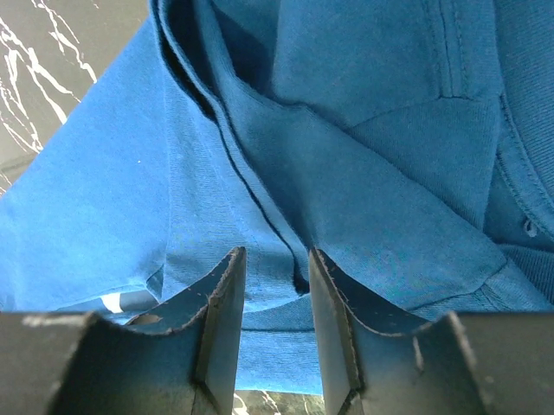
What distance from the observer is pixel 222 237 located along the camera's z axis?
18.3 centimetres

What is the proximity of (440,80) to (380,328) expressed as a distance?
0.082 meters

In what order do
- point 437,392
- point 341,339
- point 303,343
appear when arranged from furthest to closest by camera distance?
point 303,343 > point 341,339 > point 437,392

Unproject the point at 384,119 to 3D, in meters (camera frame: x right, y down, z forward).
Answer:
(0.037, -0.033, 0.121)

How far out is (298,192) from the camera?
0.146 metres

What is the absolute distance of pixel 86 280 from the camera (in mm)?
296

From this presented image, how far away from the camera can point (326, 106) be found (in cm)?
12.4

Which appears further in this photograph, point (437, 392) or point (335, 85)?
point (335, 85)

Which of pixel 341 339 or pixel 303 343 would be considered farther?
pixel 303 343

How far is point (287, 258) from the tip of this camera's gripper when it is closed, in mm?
16

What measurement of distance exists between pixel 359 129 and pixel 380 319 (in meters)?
0.076

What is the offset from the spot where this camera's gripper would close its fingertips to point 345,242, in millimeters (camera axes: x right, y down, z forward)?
(31, -5, 2)

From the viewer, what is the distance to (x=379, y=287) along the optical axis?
0.153m

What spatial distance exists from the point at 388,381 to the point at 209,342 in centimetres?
3.9

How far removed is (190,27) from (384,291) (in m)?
0.134

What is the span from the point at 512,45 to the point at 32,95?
0.835 feet

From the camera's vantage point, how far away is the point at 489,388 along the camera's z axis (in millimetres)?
30

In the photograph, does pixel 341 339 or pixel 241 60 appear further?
pixel 241 60

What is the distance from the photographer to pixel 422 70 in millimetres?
107

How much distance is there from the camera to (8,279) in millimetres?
369

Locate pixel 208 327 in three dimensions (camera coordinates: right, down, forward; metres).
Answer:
(-0.016, 0.026, 0.075)

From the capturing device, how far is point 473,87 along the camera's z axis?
103 millimetres

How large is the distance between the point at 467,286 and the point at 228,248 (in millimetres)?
115

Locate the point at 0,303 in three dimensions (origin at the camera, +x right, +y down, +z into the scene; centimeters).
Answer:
(-34.9, 11.6, 41.8)

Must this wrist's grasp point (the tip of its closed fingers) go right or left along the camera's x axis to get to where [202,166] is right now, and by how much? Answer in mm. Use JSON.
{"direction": "left", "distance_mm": 37}

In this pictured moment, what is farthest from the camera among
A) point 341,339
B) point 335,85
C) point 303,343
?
point 303,343

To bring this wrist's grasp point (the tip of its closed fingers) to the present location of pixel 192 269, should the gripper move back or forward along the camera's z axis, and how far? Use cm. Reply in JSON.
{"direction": "forward", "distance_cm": 4.8}
